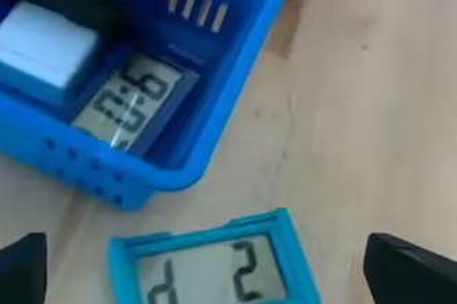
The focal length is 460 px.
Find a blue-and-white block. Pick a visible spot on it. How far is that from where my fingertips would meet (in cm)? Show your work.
Where the fingertips would meet: at (211, 251), depth: about 11.0 cm
Blue-and-white block: at (39, 49), depth: about 16.5 cm
Forward = object depth - fingertip depth = 16.5 - 11.0 = 5.5 cm
Right of the fingertips: about -5.7 cm
Down from the fingertips: about -6.4 cm
Total distance = sqrt(forward^2 + right^2 + down^2) = sqrt(5.5^2 + (-5.7)^2 + (-6.4)^2) = 10.2 cm
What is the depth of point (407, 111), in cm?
20.9
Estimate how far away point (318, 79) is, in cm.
21.0
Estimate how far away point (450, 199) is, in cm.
18.9
